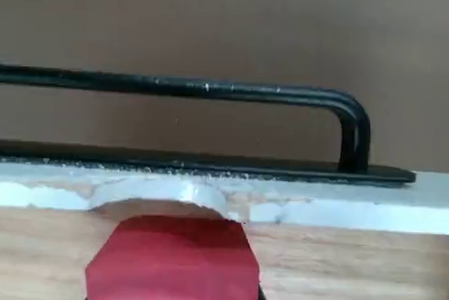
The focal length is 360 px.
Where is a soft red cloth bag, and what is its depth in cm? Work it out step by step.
Pixel: (172, 282)
Opposite edges: (88, 297), (257, 297)
Size in pixels = 257 - 88 = 169 px
Actual size ≈ 5.5 cm
Depth = focal length × actual size / size in pixels = 360 × 5.5 / 169 = 11.7 cm
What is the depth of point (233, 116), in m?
0.28
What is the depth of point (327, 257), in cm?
18.2
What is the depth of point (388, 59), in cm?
27.8
